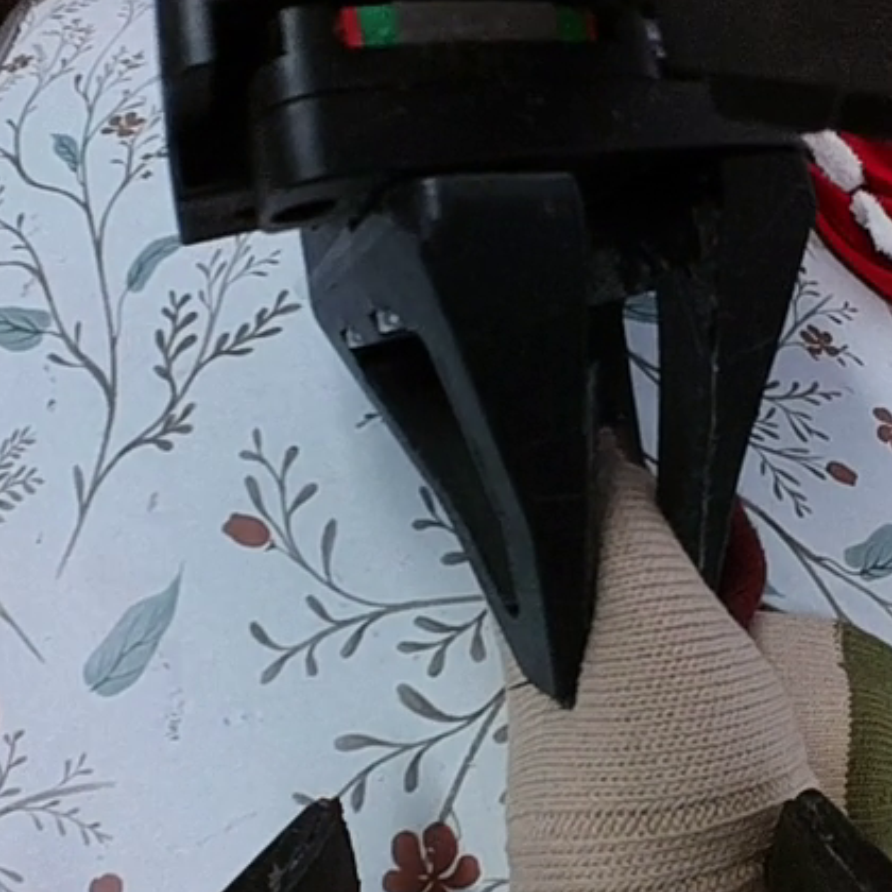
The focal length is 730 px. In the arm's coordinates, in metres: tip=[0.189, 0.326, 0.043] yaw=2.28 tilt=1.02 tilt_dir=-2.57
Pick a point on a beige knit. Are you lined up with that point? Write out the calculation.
Beige knit: at (648, 788)
Going straight down, the gripper lands at: (565, 834)
Error right in the picture ≈ 0.010 m
Error up in the picture ≈ 0.005 m
Picture right, in the arm's axes = (cos(yaw), sin(yaw)) = (cos(2.28), sin(2.28)) = (-0.651, 0.759)
Picture up, in the arm's axes = (-sin(yaw), cos(yaw)) = (-0.759, -0.651)
Move = error right × picture right + error up × picture up = 0.010 × (-0.651, 0.759) + 0.005 × (-0.759, -0.651) = (-0.010, 0.004) m
Goal = tip + move = (0.189, 0.326) + (-0.010, 0.004) = (0.179, 0.330) m
Distance to move = √((-0.010)² + 0.004²) = 0.011 m
Lined up (within 0.02 m)? 0.011 < 0.02, so yes
